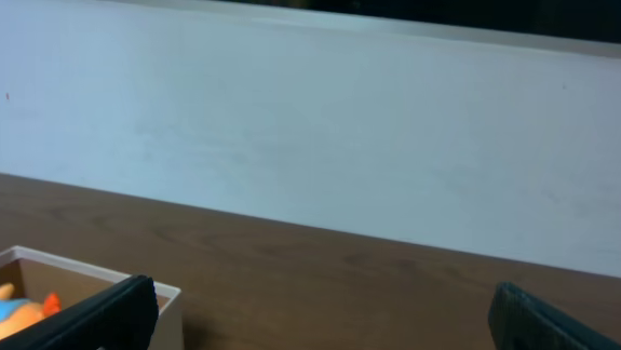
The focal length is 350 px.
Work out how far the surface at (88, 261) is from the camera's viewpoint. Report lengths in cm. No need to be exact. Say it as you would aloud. fifty centimetres
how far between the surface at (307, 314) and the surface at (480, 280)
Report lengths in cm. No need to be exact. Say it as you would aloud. thirty centimetres
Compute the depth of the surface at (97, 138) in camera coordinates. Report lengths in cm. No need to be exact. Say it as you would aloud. sixty-six centimetres
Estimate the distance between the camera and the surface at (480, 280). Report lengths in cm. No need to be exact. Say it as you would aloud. fifty-five centimetres
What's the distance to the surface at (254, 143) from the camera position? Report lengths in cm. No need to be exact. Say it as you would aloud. sixty-one centimetres
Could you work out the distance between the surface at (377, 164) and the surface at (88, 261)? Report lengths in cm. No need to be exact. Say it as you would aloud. forty-six centimetres
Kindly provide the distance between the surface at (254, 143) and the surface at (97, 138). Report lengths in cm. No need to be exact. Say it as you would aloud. thirty-one centimetres
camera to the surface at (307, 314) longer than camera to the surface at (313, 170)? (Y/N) N
